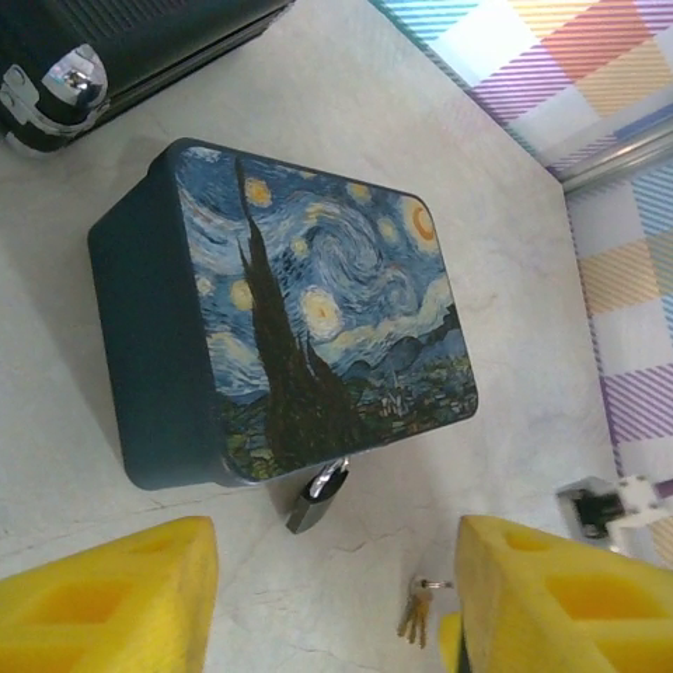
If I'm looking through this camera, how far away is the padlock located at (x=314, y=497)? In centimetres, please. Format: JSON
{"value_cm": 26.3}
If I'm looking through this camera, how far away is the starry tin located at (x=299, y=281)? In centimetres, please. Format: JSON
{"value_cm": 22.5}
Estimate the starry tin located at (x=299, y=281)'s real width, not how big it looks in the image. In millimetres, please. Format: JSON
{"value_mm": 126}
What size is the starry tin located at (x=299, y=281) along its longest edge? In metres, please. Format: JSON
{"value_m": 0.181}
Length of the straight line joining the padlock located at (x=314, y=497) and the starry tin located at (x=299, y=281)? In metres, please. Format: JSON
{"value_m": 0.106}
